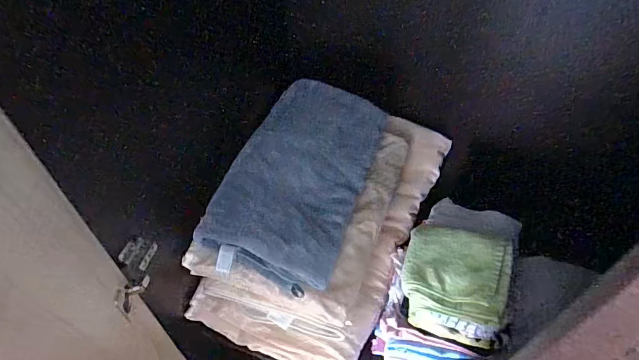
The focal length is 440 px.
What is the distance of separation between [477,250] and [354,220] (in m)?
0.205

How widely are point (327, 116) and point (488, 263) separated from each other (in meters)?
0.346

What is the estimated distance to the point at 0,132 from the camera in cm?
32.7

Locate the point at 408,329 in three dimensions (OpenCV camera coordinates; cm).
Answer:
(15.4, 25.9, 76.5)

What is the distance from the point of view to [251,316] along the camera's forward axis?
29.82 inches

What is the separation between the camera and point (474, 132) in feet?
2.818

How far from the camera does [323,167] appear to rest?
72.6cm

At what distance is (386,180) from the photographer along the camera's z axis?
0.829 m

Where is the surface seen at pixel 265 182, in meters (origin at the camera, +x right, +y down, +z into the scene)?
(-0.087, 0.004, 0.709)

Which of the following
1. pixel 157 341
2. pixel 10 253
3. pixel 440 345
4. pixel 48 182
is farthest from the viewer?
pixel 440 345

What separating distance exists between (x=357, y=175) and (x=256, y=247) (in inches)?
8.25

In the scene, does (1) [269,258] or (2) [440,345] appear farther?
(2) [440,345]

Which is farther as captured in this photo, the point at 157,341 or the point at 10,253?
the point at 157,341

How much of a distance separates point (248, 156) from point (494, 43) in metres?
0.489

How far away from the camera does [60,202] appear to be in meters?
0.414

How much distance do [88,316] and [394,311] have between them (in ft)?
1.669

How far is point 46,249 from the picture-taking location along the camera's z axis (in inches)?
15.22

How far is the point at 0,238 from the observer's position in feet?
1.073

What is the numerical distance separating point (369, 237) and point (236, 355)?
1.905ft

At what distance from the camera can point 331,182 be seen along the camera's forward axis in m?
0.729

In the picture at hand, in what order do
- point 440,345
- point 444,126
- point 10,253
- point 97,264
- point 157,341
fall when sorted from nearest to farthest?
point 10,253
point 97,264
point 157,341
point 440,345
point 444,126

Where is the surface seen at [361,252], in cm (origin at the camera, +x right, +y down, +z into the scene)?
(7.1, 12.4, 75.3)

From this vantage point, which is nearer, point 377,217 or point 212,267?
point 212,267
